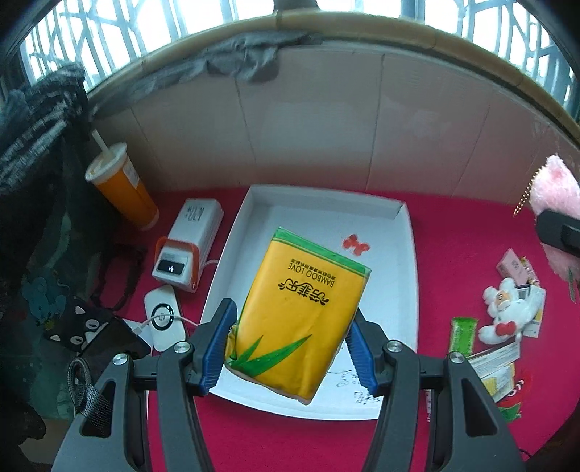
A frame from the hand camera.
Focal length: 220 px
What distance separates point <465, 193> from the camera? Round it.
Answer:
34 cm from the camera.
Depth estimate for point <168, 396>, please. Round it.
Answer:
Estimated at 5 cm.
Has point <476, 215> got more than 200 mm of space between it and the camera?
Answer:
Yes.
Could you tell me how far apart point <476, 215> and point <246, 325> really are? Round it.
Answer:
Somewhere around 48 cm.
